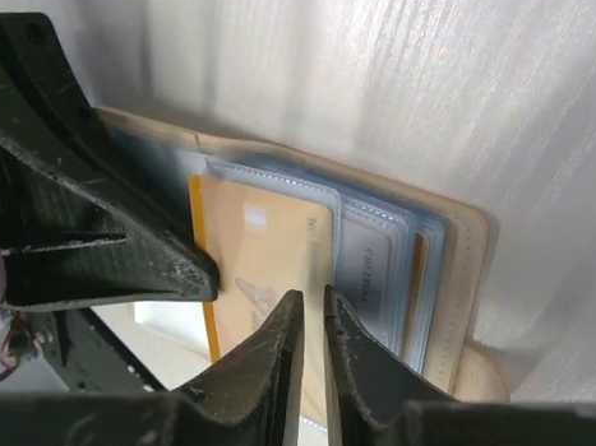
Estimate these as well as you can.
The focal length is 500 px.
From this vantage point, how far off is the point at (317, 12)? Tell me briefly. Somewhere near 134 millimetres.
Camera distance of the point at (318, 189)? Tell me briefly. It's roughly 141 millimetres from the lens.
how far away is the point at (65, 232) from the camera in this shot
Tell me briefly. Looks like 184 millimetres.
The point at (36, 351) is how far from the camera? Tell me briefly. 450 millimetres, roughly.
Tell me the distance from the camera to the point at (24, 37). Tell me briefly. Looks like 182 millimetres.
I'd like to know how much farther the point at (115, 358) is than the point at (588, 129) from where the camera is. Tell me briefly. by 238 millimetres
How far would I have to move to get from the point at (65, 232) to the point at (317, 12) in a straight line? Tell me briefly. Straight line: 118 millimetres.
